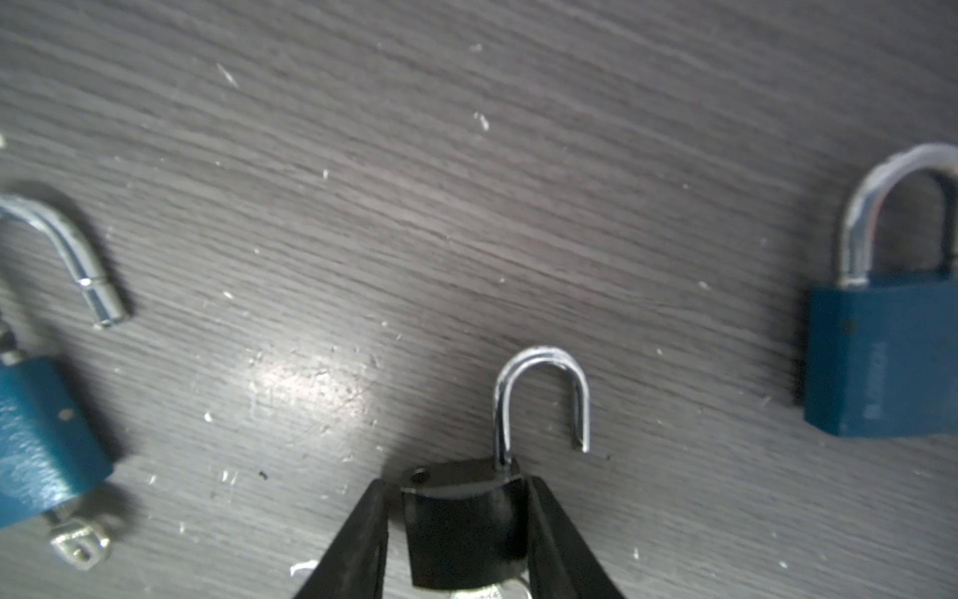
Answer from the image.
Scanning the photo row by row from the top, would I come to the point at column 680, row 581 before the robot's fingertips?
Nope.

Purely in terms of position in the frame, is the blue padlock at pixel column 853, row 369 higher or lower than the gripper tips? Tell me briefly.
The blue padlock at pixel column 853, row 369 is higher in the frame.

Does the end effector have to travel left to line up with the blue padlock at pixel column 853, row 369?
nope

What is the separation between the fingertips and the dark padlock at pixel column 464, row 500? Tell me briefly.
The dark padlock at pixel column 464, row 500 is 0.5 in away.

